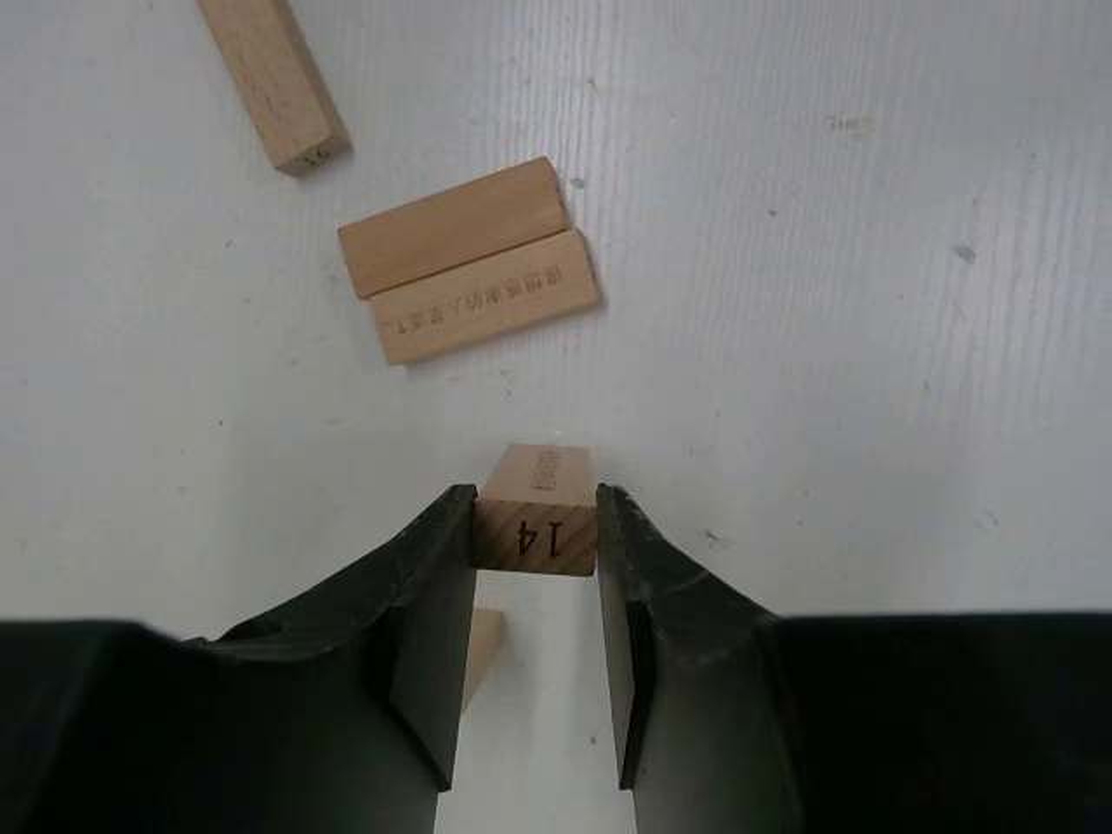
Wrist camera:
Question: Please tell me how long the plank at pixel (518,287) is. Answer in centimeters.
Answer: I'd guess 7.4 centimeters.

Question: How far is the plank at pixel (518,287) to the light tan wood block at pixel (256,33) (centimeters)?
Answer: It's about 12.4 centimeters.

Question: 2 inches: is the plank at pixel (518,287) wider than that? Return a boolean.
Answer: false

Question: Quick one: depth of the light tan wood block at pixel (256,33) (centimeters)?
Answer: It's about 22.5 centimeters away.

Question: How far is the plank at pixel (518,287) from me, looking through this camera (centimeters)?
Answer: The depth is 21.9 centimeters.

